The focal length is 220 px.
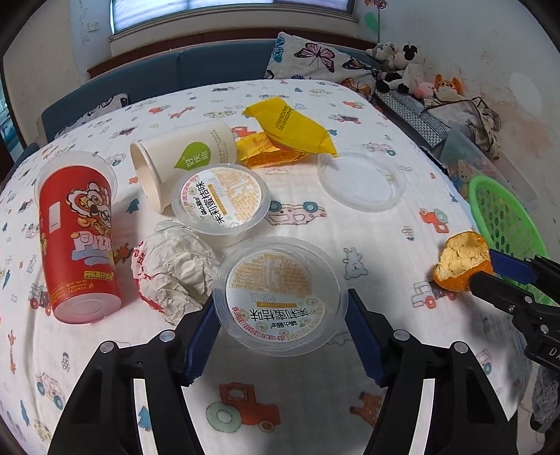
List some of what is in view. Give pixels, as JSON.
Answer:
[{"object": "red cup", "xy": [78, 239]}, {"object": "clear lidded cup", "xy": [279, 297]}]

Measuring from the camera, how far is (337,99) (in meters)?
0.377

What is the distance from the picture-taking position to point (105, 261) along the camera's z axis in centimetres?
11.1

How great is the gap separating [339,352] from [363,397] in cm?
3.7

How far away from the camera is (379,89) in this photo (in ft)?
3.280

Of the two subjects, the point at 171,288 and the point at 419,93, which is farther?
the point at 419,93

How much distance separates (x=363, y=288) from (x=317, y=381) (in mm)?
74

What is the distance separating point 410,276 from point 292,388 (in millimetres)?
124

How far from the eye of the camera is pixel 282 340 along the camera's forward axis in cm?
9.7

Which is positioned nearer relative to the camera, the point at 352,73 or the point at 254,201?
the point at 254,201

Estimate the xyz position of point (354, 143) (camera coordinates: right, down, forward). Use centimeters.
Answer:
(9.9, -11.4, 27.0)

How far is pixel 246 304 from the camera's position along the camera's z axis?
106 millimetres

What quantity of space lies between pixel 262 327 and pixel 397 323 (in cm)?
10.0

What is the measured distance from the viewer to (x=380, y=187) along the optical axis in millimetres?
216

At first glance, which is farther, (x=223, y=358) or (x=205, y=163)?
(x=205, y=163)

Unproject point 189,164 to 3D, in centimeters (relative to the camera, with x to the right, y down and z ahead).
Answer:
(-6.8, -4.8, 15.4)

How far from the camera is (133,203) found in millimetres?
187

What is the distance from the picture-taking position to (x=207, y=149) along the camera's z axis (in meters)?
0.165
